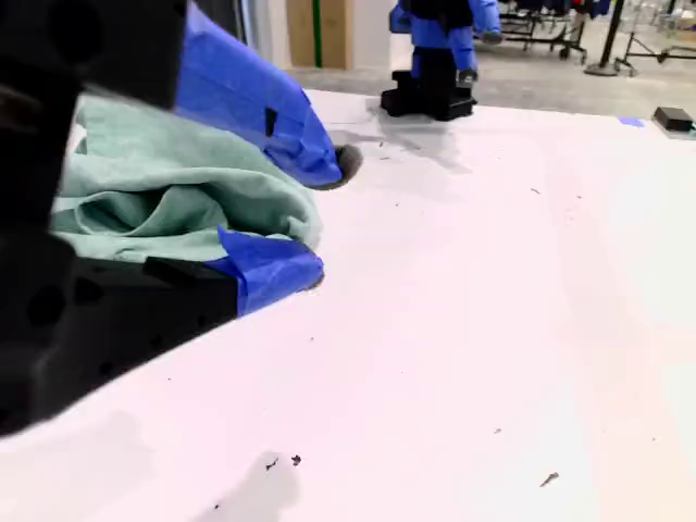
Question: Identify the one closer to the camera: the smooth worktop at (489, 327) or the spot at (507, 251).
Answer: The smooth worktop at (489, 327).

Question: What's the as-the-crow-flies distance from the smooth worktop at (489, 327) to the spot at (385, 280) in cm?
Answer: 3.2 centimeters.

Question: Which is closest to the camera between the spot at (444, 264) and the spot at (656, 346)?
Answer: The spot at (656, 346).

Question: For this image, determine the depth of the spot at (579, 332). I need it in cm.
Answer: 11.5 centimeters.

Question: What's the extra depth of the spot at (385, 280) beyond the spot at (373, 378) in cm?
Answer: 2.7 centimeters.

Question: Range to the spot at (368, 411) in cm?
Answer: 9.7 centimeters.

